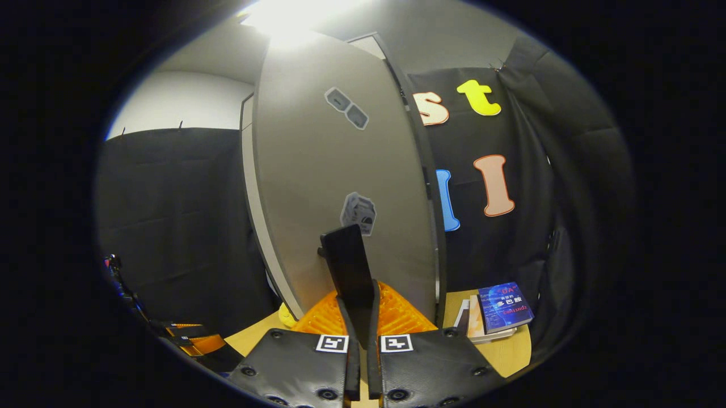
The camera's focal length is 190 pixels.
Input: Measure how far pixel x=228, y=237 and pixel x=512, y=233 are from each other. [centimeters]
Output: 186.1 centimeters
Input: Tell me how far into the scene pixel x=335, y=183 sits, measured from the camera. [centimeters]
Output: 15.4 centimeters
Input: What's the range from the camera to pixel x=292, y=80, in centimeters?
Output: 12.0 centimeters
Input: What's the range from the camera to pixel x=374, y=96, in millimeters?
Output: 207 millimeters
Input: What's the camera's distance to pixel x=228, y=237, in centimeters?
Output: 112.2 centimeters
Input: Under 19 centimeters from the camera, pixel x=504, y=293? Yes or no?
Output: no
